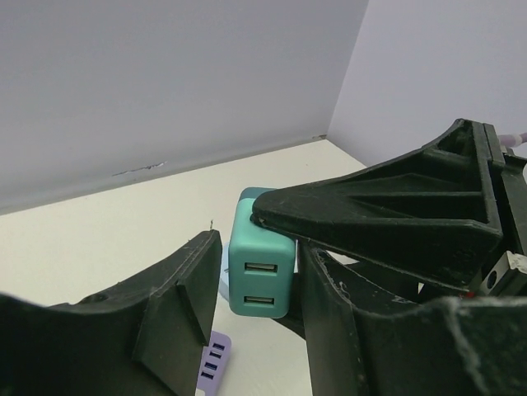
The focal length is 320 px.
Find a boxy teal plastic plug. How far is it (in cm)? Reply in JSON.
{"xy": [262, 255], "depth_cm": 11.7}
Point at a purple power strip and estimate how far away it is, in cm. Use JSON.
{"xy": [215, 358], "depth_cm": 33.3}
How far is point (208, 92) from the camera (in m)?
0.612
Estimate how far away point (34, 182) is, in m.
0.520
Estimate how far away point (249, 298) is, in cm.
13.1
